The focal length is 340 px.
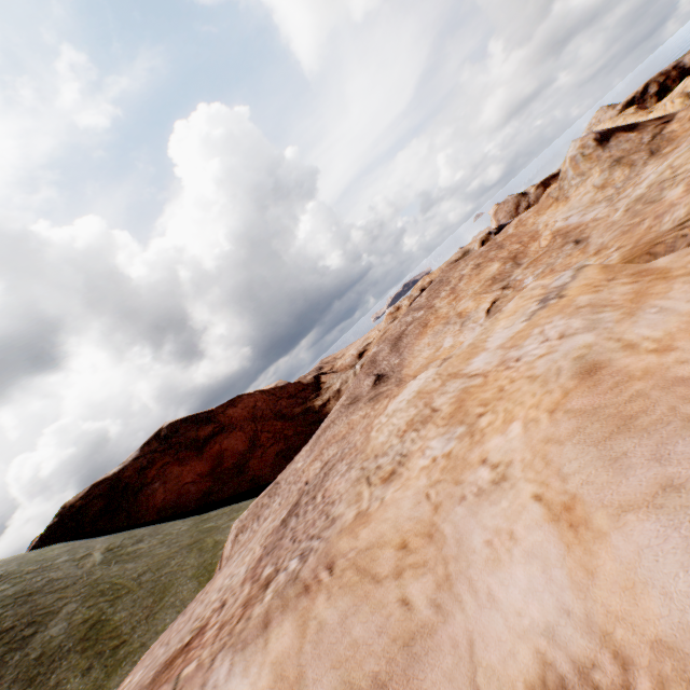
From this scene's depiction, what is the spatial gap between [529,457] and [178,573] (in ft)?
44.9

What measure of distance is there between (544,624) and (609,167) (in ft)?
73.6

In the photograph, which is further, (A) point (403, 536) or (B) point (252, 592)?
(B) point (252, 592)

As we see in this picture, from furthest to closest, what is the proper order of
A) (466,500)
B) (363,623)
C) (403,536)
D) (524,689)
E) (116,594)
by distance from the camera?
(116,594)
(403,536)
(466,500)
(363,623)
(524,689)

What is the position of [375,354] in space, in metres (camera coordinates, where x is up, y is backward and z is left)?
(-0.52, -19.67, -1.75)

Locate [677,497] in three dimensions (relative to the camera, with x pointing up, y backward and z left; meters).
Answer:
(-1.20, -2.71, -2.62)

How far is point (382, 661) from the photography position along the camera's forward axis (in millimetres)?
3303

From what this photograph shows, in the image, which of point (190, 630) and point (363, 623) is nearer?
point (363, 623)

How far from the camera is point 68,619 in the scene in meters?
11.3

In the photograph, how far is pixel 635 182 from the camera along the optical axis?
14.7 metres

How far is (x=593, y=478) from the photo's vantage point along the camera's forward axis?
10.8 feet

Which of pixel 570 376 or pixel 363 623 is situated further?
pixel 570 376

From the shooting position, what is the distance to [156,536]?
17.2 meters

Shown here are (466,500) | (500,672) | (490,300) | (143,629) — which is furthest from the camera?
(490,300)

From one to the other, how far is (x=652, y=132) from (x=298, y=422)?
2786 centimetres

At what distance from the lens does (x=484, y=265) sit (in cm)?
2094

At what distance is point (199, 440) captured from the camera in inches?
1032

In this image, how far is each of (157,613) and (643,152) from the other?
27774 millimetres

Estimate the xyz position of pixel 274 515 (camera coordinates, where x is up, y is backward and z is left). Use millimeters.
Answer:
(-4539, -9164, 1876)

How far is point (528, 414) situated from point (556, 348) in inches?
62.4

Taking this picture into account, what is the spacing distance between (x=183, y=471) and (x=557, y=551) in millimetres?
25479

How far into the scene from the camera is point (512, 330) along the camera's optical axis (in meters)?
7.48

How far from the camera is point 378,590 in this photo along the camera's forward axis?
4070 mm
